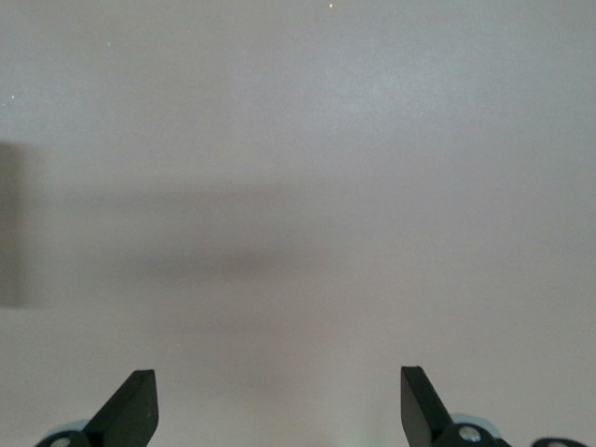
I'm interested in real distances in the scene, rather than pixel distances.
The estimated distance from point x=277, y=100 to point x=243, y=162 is 9.7 cm.
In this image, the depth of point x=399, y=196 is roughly 58.7 cm.
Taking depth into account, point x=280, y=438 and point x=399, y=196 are 44.1 cm apart.
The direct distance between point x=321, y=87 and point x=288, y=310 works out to 32.7 cm.
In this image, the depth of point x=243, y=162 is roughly 58.7 cm.
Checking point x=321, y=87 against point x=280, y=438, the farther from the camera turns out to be point x=280, y=438.
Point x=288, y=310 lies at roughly 63.1 cm from the camera.
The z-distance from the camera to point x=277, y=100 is 56.6 cm.
